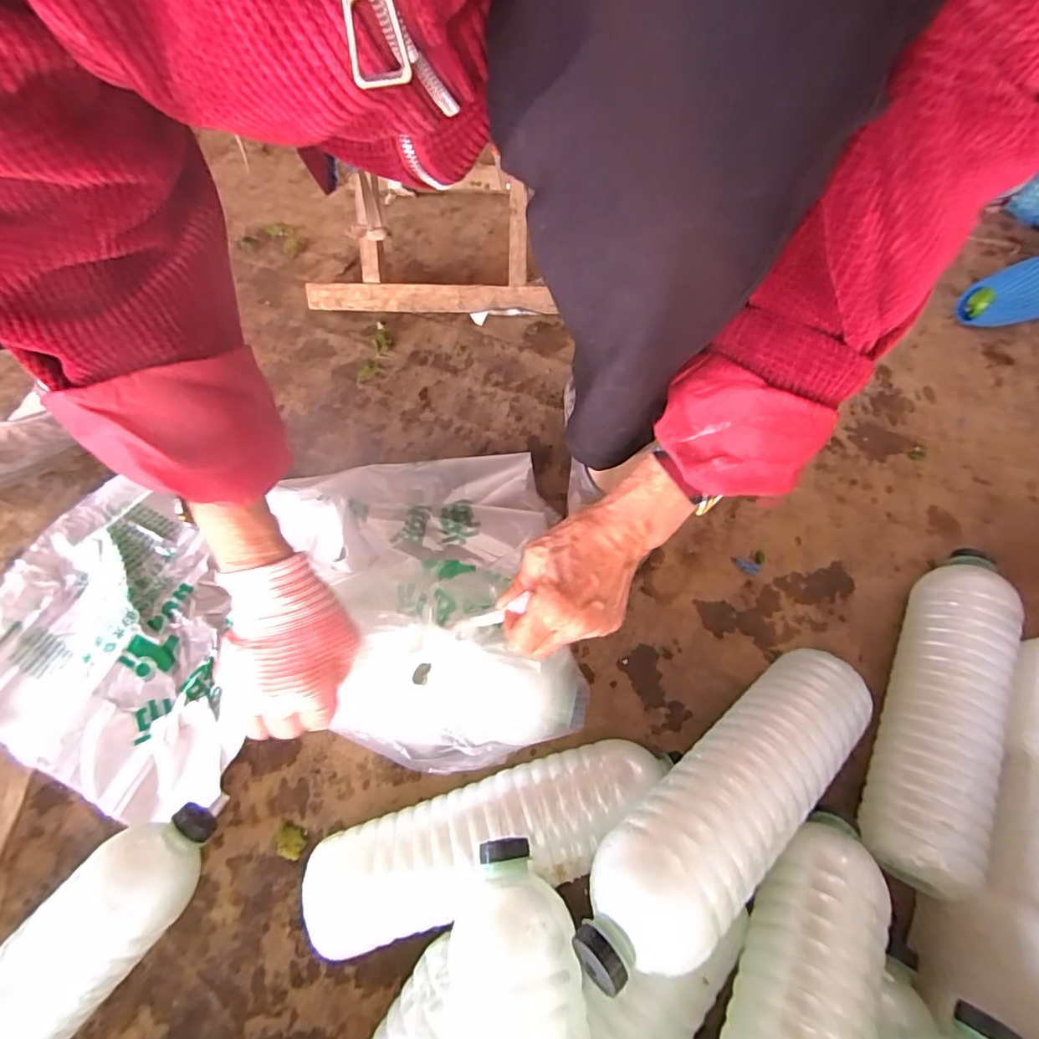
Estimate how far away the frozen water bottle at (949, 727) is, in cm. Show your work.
Edges: (967, 554), (914, 887)
Actual size ≈ 25.4 cm
Size in the image = √((967 − 914)² + (887 − 554)²) = 337 px
Focal length ≈ 510 px
Distance from the camera = focal length × actual size ÷ size in the image = 510 × 25.4 ÷ 337 = 38.4 cm
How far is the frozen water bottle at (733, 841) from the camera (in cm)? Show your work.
Edges: (833, 655), (596, 985)
Actual size ≈ 26.3 cm
Size in the image = √((833 − 596)² + (985 − 655)²) = 406 px
Distance from the camera = focal length × actual size ÷ size in the image = 510 × 26.3 ÷ 406 = 33.0 cm
